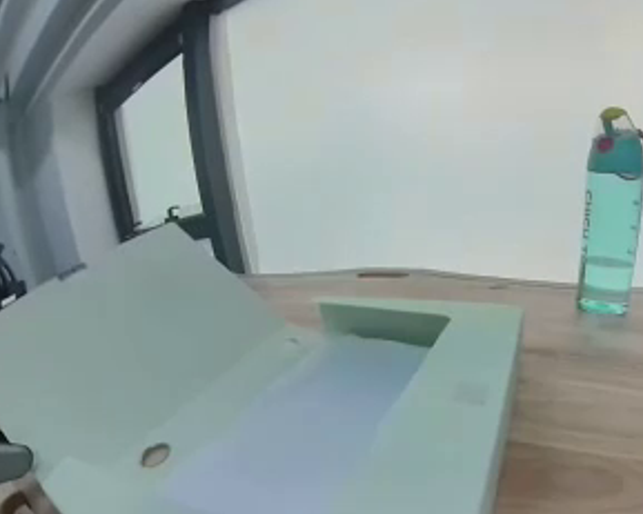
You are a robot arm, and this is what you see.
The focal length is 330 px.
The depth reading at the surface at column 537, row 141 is 757 mm.
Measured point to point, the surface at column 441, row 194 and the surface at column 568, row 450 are 870 mm apart.
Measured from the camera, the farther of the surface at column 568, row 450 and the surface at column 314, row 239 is the surface at column 314, row 239.
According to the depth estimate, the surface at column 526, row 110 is 761 mm from the camera.
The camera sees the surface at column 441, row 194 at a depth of 947 mm.
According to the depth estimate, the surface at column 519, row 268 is 835 mm from the camera.
